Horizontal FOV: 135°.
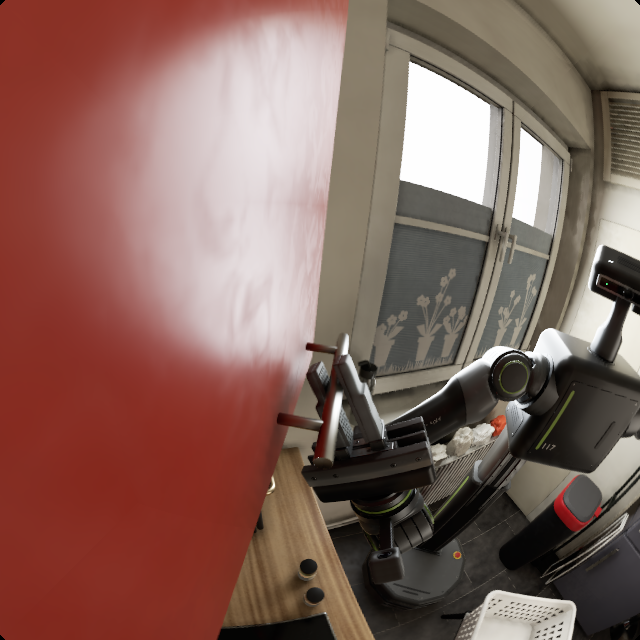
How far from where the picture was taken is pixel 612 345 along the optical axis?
31.0 cm

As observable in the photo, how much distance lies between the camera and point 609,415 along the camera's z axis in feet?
0.968

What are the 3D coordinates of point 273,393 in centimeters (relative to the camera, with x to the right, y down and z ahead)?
(-2.6, 4.1, 14.7)

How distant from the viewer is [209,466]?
7.0 cm

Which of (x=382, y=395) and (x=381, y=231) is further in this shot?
(x=382, y=395)

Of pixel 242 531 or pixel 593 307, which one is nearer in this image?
pixel 242 531

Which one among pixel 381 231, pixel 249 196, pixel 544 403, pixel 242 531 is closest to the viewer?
pixel 249 196

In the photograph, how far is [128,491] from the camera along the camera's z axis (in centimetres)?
3.4

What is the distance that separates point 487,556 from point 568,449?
4.815 feet

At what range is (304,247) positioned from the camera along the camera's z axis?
176 mm

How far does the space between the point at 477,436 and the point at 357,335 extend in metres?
0.859

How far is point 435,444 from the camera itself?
1174 mm

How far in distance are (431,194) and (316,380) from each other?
807mm

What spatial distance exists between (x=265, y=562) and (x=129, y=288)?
29.65 inches

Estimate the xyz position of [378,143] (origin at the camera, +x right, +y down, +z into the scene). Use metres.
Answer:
(0.162, -0.488, 0.627)

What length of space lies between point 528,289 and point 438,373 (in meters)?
0.708

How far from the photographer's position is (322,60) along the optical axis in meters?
0.117

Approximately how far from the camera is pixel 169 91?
2.9 cm

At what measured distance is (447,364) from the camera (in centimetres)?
112.3

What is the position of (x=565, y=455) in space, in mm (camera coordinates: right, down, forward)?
(537, 296, 364)

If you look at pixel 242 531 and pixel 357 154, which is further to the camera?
pixel 357 154

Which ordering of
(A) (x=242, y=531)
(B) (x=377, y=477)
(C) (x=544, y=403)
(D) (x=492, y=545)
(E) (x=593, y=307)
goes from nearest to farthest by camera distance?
1. (A) (x=242, y=531)
2. (B) (x=377, y=477)
3. (C) (x=544, y=403)
4. (E) (x=593, y=307)
5. (D) (x=492, y=545)

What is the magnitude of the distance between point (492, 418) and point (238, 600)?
153.8cm
